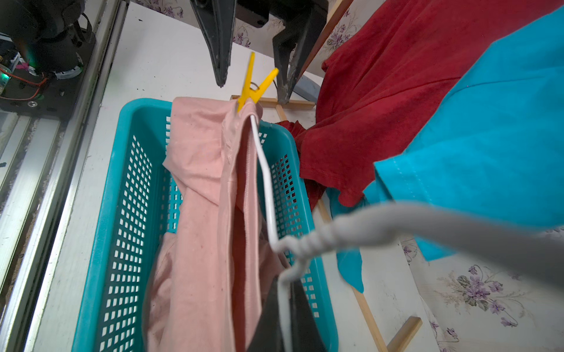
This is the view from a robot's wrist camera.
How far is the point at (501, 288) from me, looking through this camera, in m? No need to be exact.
Approximately 0.43 m.

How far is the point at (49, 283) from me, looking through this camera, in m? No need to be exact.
Approximately 0.23 m.

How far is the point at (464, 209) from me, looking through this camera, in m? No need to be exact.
Approximately 0.10 m.

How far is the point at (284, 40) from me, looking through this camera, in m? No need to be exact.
Approximately 0.21 m.

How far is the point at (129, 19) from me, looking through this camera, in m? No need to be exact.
Approximately 0.44 m.

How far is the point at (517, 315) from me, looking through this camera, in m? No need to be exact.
Approximately 0.41 m.

